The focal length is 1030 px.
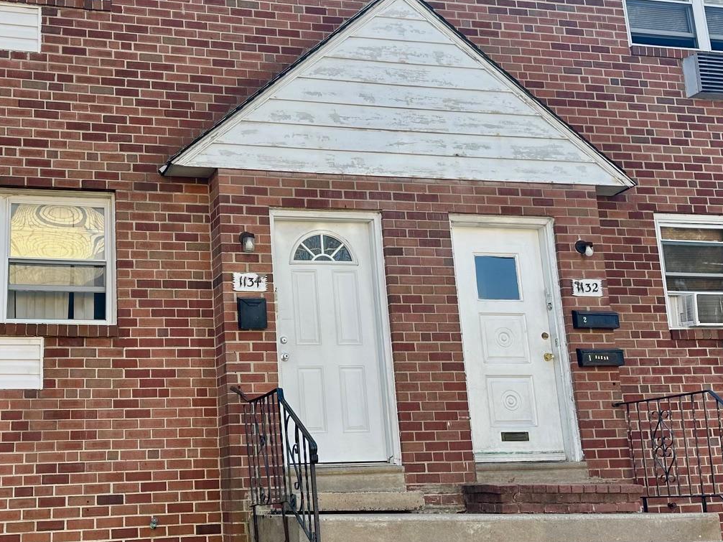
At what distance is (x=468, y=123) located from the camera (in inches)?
359

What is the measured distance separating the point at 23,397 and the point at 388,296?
3021 millimetres

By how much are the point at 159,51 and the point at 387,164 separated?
2162 mm

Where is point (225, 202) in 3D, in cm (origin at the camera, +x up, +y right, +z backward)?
(55, -109, -814)

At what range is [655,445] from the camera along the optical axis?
927 centimetres

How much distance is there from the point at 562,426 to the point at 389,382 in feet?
5.43

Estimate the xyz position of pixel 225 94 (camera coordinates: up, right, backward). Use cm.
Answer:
(152, -117, -876)

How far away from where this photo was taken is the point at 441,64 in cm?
915

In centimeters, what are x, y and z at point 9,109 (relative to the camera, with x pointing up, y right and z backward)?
(129, -281, -791)

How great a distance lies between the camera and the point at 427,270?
342 inches

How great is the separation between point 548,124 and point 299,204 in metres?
2.44

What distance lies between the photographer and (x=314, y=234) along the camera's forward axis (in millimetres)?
8597

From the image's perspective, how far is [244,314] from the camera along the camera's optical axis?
7.98 metres

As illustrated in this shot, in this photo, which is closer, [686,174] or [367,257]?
[367,257]

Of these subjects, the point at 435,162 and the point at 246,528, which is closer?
the point at 246,528

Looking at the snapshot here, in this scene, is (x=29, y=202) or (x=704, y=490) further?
(x=704, y=490)

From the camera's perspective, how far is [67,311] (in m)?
7.85

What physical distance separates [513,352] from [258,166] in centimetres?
272

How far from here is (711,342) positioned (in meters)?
9.98

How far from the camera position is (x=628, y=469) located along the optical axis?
29.6ft

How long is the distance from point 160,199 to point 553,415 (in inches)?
150
